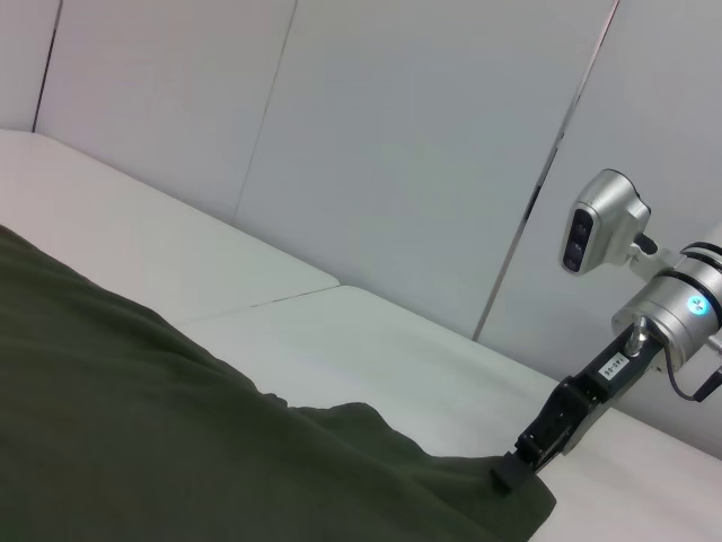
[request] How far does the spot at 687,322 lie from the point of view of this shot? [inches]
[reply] approx. 20.3in
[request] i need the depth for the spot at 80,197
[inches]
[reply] approx. 32.0in
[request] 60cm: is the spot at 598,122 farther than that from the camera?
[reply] yes
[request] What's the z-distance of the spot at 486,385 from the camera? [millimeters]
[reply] approx. 684mm
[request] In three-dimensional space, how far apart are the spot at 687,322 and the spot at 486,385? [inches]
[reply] approx. 8.6in
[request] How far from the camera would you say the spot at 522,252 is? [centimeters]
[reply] approx. 76.8cm
